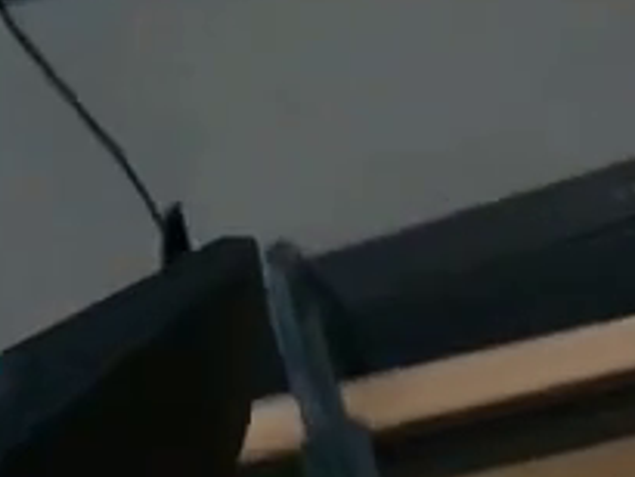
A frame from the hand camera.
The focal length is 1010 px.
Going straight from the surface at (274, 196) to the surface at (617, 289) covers 0.74 meters.
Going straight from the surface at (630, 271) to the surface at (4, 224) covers 1.01 meters.
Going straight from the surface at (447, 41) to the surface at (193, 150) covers 0.39 meters.
